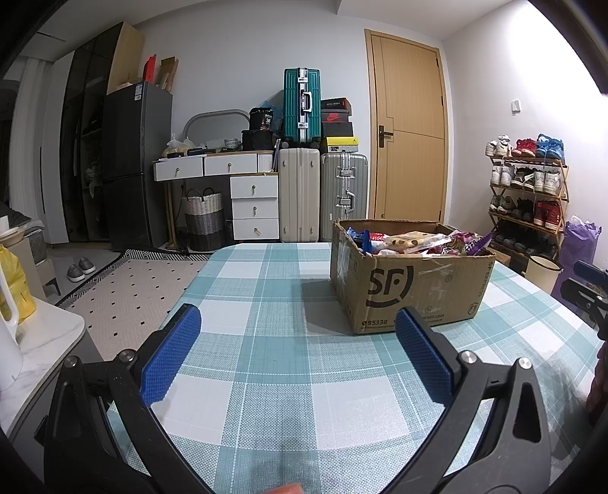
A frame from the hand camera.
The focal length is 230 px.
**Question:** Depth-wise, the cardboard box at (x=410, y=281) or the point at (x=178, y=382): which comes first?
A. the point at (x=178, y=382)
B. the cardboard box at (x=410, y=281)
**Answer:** A

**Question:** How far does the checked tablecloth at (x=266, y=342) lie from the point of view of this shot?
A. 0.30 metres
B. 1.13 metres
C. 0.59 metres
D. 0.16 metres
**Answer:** A

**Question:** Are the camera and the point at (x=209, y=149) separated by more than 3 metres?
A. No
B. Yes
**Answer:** A

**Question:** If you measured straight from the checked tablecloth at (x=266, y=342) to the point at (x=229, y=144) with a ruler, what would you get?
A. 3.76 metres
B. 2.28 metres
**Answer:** B

